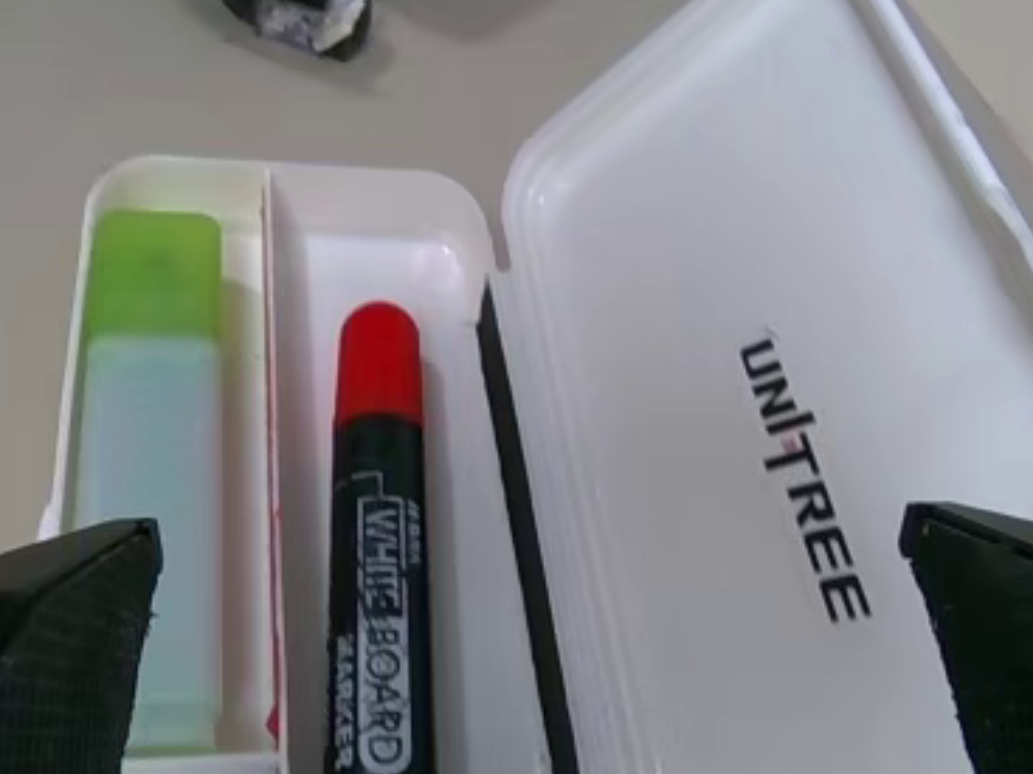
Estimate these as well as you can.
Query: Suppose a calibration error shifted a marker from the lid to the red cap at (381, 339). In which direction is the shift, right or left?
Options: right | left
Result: right
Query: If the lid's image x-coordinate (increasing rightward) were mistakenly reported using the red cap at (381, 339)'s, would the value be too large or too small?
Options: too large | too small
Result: too large
